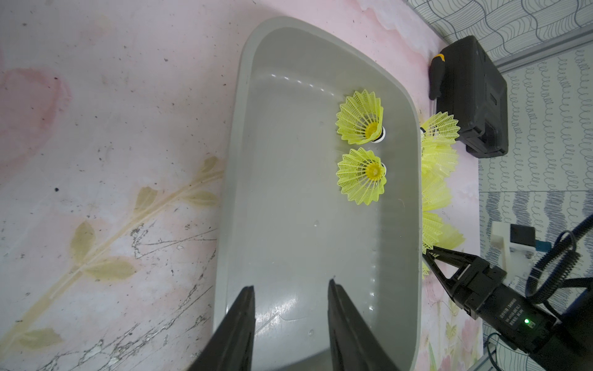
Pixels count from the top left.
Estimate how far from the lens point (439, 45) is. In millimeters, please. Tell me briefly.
Point (439, 45) appears at a camera distance of 473 millimeters.
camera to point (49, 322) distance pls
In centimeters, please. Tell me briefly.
Point (49, 322) is at a depth of 13.7 centimeters.
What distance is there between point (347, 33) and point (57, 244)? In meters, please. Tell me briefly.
Measured point to point, point (347, 33) and point (57, 244) are 0.382 meters apart.
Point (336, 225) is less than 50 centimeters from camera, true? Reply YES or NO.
YES
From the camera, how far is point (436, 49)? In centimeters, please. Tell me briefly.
Along the camera's viewing axis, point (436, 49) is 46.4 centimeters out.
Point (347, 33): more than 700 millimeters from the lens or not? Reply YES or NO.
NO
